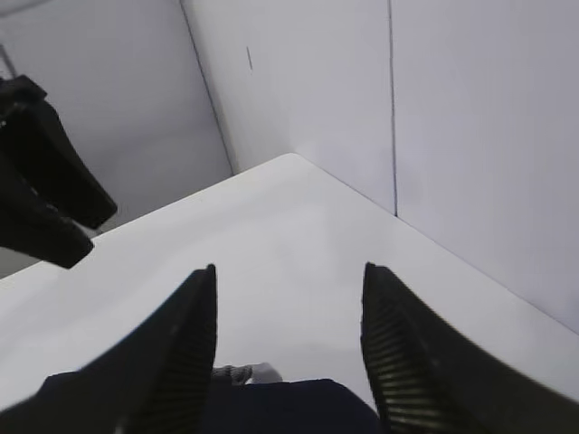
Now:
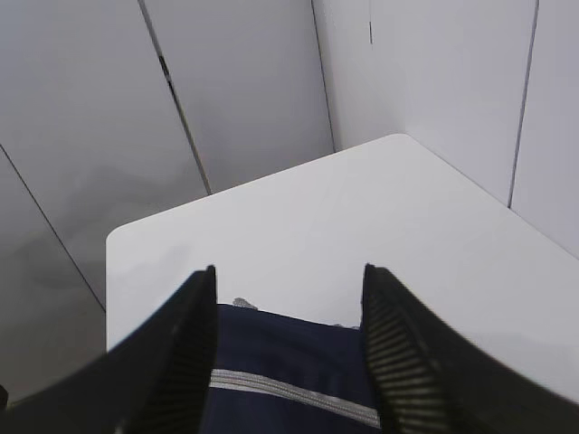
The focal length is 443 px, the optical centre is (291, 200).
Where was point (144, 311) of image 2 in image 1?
[18, 382]
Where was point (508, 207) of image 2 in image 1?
[395, 215]
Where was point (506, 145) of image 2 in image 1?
[385, 156]
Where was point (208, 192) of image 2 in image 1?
[99, 233]
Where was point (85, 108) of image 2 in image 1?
out of view
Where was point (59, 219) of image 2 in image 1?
out of view
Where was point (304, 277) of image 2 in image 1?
hidden
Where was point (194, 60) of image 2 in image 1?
[66, 92]
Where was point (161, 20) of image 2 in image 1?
[22, 51]
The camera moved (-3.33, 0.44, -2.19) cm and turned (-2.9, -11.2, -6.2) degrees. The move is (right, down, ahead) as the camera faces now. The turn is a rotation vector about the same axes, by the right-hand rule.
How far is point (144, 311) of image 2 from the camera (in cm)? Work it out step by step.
In image 1: (18, 382)
Lens distortion: small
With the camera's turn undone = (18, 382) rotated by (2.9, 11.2, 6.2) degrees = (115, 318)
Parallax in x = 115 − 144 = -29 px
Pixels from centre = 115 − 291 = -176 px
Depth = (focal length × move right − pixels from centre × move ahead) / parallax = (443 × (-3.33) − (-176) × (-2.19)) / (-29) = (-1475.19 − 385.44) / (-29) = -1860.63 / (-29) = 64.2 cm
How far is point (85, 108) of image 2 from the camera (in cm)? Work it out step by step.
In image 1: out of view, so can't triangulate
Estimated depth ≈ 102.4 cm
